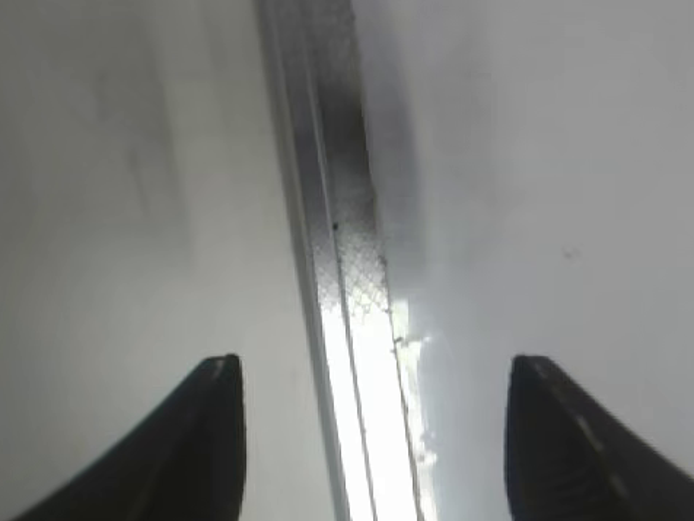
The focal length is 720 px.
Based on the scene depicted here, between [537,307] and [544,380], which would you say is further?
[537,307]

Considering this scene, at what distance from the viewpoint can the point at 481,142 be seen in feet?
0.521

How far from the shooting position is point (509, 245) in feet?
0.545

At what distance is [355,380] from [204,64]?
7.9 cm

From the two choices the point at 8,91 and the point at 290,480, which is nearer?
the point at 8,91

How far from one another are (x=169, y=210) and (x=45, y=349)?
0.041 meters

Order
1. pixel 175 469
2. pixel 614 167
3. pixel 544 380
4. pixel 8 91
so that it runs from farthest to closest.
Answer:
pixel 614 167 → pixel 8 91 → pixel 544 380 → pixel 175 469

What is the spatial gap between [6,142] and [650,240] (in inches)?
5.72

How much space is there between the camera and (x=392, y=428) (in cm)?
17.3

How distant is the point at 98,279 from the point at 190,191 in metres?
0.027

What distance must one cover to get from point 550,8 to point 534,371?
8.6 cm

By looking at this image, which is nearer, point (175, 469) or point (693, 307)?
point (175, 469)

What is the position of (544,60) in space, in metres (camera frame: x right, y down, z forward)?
(0.044, -0.044, 0.156)

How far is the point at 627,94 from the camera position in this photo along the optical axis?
161mm

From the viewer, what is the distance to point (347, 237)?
6.30 inches

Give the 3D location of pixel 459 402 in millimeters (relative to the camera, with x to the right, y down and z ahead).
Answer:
(27, 34, 174)

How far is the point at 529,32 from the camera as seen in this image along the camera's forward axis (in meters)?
0.154

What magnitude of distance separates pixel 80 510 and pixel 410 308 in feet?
0.328

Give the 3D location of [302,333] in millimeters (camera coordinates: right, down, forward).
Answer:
(-10, 17, 167)

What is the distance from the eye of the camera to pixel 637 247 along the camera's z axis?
0.562 feet

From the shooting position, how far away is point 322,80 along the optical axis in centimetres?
15.1

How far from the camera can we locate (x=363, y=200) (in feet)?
0.520

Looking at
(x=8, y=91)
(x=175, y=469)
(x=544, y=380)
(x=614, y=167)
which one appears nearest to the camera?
(x=175, y=469)
